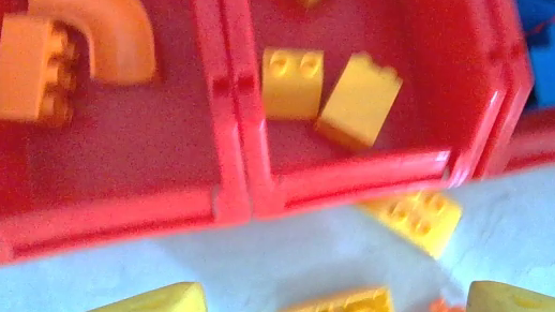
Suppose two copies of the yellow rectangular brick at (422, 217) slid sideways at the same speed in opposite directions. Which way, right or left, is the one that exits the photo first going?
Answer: right
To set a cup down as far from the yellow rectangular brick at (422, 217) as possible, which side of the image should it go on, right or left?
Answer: left
